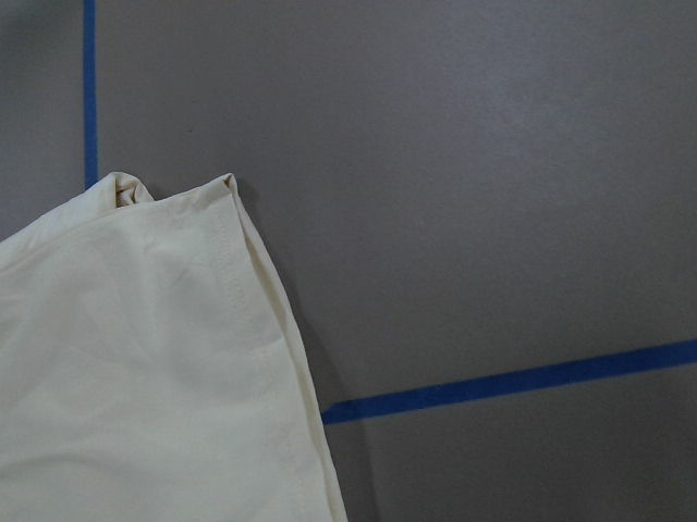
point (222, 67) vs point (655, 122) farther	point (222, 67)
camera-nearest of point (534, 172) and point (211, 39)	point (534, 172)
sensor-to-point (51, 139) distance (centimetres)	36.0
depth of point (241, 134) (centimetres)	32.1
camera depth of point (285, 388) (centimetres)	25.8
